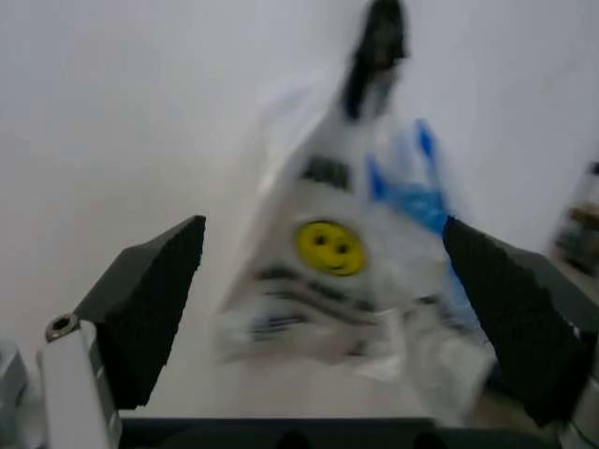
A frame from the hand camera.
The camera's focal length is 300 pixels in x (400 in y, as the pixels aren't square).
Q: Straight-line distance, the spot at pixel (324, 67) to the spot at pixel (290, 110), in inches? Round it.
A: roughly 3 in
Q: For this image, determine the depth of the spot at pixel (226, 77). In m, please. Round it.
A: roughly 0.37 m
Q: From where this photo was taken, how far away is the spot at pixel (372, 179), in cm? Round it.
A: roughly 43 cm
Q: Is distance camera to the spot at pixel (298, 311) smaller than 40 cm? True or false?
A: false
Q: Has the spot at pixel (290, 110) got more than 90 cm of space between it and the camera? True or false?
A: false
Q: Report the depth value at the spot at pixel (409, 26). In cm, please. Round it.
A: roughly 41 cm
